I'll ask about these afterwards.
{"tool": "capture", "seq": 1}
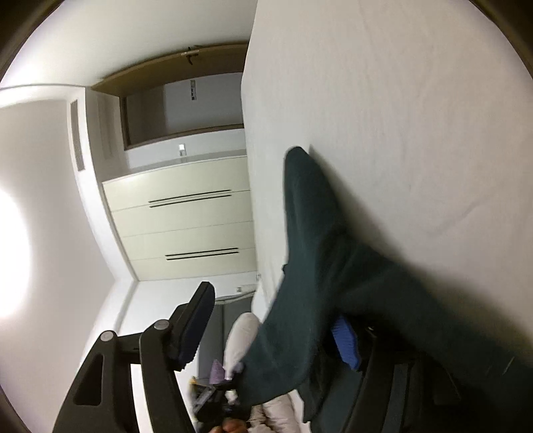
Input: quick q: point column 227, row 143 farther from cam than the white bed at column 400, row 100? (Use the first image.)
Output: yes
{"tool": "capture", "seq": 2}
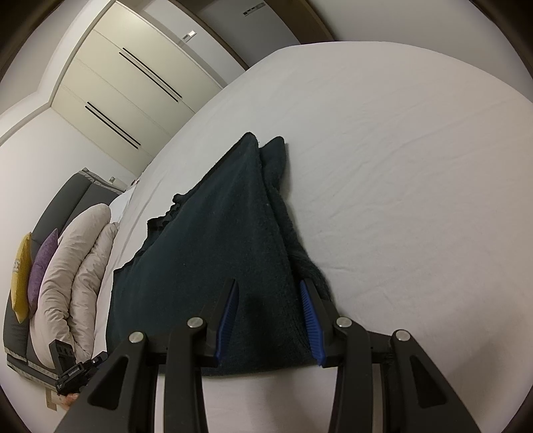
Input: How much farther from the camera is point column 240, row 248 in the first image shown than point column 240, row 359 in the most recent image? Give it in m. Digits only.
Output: 2.51
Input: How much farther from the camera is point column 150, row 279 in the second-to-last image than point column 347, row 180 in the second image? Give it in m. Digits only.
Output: 2.49
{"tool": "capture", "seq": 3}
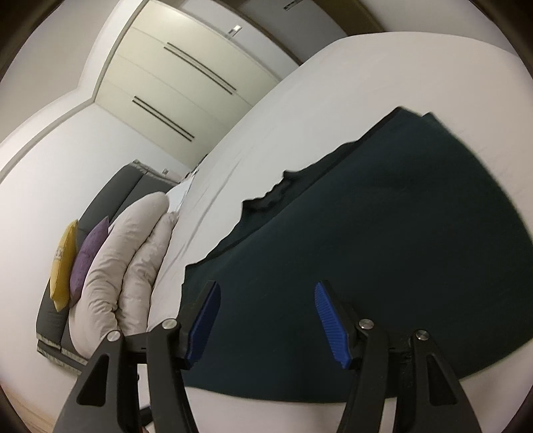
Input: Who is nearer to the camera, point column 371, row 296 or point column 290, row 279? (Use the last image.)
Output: point column 371, row 296
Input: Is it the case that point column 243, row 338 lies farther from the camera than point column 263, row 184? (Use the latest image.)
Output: no
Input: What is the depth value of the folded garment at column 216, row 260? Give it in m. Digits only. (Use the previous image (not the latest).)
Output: 0.17
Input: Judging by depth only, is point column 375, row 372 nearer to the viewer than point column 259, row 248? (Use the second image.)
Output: yes
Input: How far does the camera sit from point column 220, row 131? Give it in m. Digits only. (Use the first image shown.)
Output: 2.42
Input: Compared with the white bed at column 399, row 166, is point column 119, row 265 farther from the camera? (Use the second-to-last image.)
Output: yes
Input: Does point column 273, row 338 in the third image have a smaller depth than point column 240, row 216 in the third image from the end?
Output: yes
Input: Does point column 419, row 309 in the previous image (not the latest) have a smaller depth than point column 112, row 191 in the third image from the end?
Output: yes
